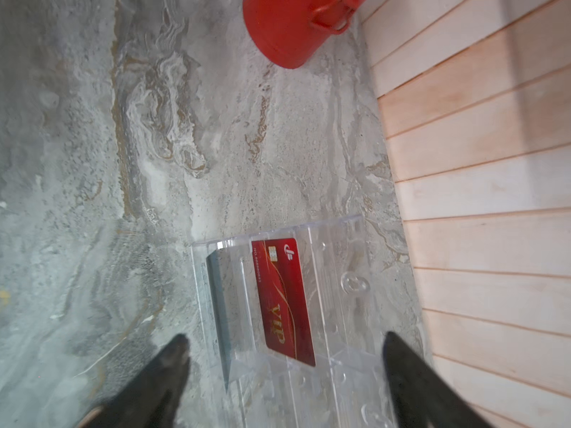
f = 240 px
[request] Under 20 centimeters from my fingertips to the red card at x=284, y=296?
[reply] yes
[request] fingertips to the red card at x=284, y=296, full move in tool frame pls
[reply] left 0.3 centimeters; down 4.6 centimeters; forward 7.1 centimeters
